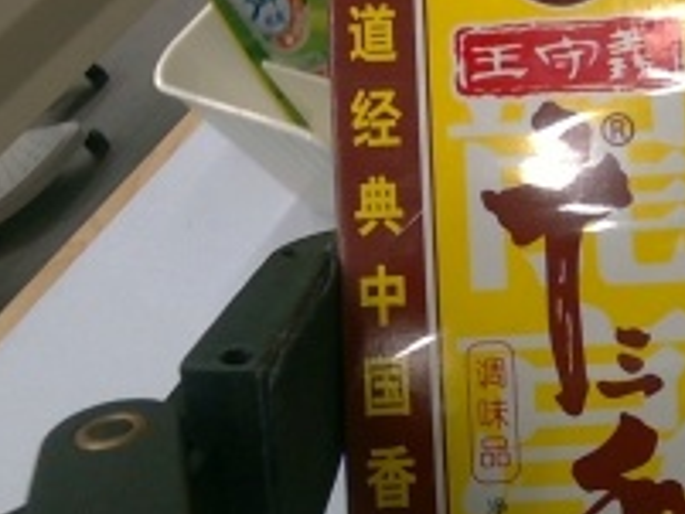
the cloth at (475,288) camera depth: No cloth visible
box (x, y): (574,257)
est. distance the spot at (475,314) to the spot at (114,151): 189 cm
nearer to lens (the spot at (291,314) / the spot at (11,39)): The spot at (291,314)
